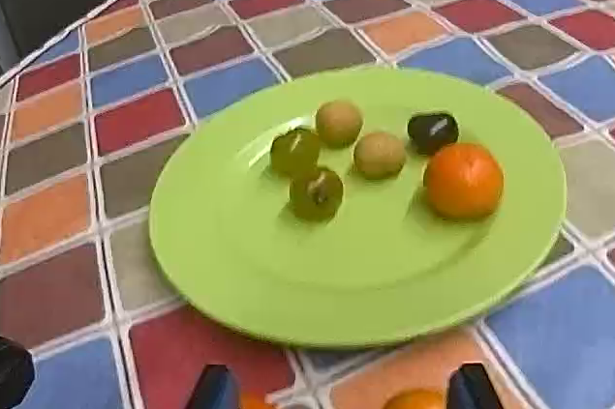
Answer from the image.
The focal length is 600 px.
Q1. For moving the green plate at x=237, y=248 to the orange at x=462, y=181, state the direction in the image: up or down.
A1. Up.

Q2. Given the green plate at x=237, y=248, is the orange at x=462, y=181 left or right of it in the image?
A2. Right.

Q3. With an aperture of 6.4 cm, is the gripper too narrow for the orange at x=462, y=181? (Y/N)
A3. N.

